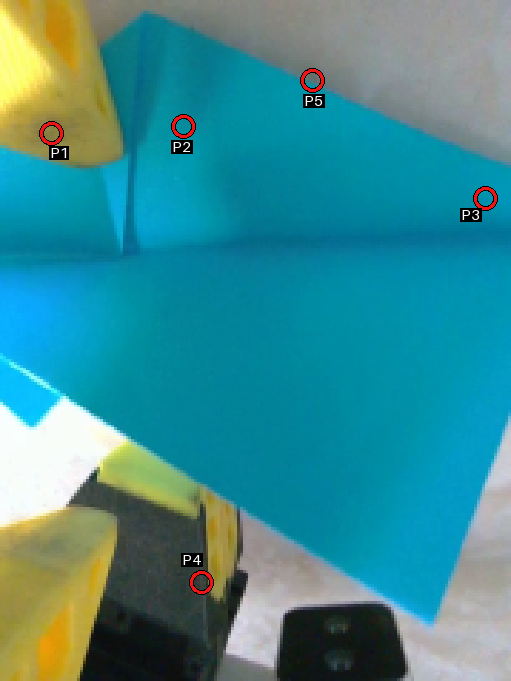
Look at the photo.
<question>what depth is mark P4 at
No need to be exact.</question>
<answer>12 cm</answer>
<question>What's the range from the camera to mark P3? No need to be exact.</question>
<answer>9 cm</answer>
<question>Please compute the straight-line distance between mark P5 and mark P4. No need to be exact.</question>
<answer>13 cm</answer>
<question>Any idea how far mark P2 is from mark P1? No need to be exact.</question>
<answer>3 cm</answer>
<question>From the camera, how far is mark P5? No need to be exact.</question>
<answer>8 cm</answer>
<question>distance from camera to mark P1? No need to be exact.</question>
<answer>8 cm</answer>
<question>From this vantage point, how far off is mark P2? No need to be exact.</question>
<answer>9 cm</answer>
